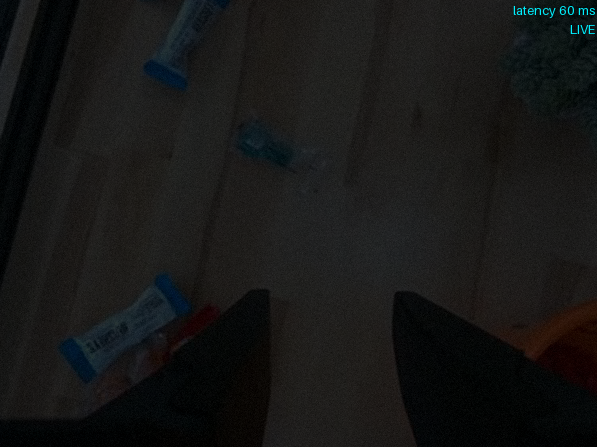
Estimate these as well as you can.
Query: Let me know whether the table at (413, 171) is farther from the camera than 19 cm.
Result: yes
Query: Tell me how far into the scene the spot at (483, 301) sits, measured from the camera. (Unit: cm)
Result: 40.8 cm
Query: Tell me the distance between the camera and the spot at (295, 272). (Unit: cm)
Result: 39.2 cm
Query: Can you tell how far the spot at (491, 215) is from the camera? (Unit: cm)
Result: 41.4 cm
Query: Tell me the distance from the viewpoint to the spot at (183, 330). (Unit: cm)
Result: 36.6 cm
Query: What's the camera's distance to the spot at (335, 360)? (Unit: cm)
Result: 39.1 cm
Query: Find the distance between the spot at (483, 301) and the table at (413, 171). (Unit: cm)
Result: 11.6 cm
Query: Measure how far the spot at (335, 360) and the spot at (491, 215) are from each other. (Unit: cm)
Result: 16.9 cm
